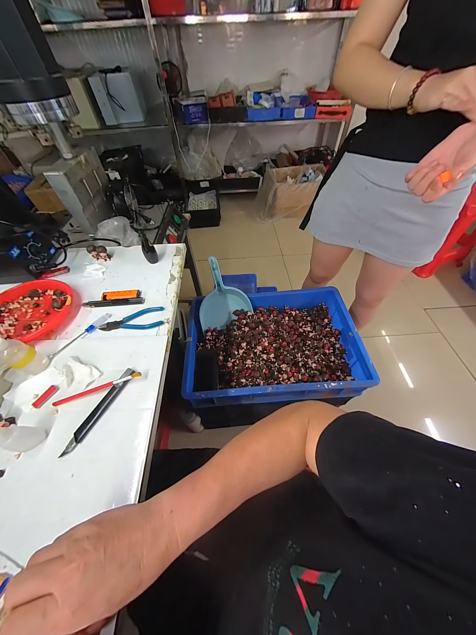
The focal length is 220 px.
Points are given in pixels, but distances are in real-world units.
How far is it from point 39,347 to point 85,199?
0.423 m

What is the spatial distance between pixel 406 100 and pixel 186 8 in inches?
71.75

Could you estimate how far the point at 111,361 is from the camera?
0.398m

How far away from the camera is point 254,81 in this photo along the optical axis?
1.833 metres

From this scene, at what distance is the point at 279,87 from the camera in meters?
1.817

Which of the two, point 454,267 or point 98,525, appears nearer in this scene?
point 98,525

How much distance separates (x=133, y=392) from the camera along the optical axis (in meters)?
0.366

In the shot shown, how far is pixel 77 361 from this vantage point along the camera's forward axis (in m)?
0.394

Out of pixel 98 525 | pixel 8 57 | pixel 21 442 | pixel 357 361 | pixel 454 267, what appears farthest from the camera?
pixel 454 267

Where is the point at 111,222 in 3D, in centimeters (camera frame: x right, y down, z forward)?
(-35.3, -26.5, 60.9)

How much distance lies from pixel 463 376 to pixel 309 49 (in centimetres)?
245.2

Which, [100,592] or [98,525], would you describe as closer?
[100,592]

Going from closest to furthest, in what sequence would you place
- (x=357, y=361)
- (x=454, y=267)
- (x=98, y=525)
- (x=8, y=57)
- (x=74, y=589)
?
1. (x=74, y=589)
2. (x=98, y=525)
3. (x=8, y=57)
4. (x=357, y=361)
5. (x=454, y=267)

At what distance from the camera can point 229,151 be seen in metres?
2.006

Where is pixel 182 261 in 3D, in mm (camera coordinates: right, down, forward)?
(-145, -144, 568)

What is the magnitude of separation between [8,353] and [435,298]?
190.4 centimetres

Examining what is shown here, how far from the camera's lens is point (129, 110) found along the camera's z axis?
1.589 m

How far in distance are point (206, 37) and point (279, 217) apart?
4.798ft

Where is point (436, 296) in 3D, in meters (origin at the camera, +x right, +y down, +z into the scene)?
(1.247, -0.130, 1.373)

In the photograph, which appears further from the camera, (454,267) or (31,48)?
(454,267)

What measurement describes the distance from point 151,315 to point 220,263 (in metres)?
1.241

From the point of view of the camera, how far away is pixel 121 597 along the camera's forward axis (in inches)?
7.24

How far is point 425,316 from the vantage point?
131.8 centimetres
